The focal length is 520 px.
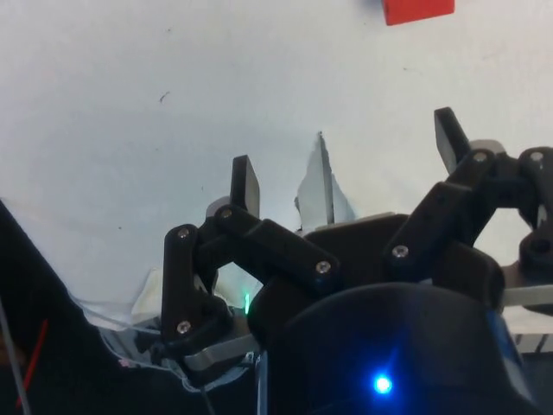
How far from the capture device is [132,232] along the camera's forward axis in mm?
656

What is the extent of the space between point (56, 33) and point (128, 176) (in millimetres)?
173

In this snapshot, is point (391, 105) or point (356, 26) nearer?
point (356, 26)

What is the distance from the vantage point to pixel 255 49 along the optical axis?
1.512ft

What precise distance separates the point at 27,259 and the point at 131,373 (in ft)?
1.08

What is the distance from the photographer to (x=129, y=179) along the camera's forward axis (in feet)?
1.92

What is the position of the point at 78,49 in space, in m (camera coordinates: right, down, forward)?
(-0.176, -0.147, 0.467)

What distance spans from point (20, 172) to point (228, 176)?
229mm

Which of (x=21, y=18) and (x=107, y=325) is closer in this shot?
(x=21, y=18)

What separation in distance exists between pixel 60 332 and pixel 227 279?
53.3cm

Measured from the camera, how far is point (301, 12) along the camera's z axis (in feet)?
1.43

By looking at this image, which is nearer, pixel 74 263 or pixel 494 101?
pixel 494 101

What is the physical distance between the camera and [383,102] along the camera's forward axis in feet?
1.63

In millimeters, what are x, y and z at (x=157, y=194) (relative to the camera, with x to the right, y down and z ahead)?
(-138, -26, 603)

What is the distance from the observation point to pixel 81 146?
0.55 m

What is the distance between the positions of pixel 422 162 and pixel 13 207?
18.66 inches

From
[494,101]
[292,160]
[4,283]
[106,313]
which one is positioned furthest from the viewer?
[4,283]

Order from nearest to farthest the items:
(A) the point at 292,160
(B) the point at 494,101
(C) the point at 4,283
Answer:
(B) the point at 494,101 → (A) the point at 292,160 → (C) the point at 4,283

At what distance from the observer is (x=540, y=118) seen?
1.668ft

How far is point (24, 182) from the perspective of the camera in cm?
59.5

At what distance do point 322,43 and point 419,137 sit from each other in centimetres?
14.5

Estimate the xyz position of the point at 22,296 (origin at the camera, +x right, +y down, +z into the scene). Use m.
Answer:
(-0.509, 0.160, 1.056)

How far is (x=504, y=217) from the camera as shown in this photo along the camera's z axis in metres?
0.62
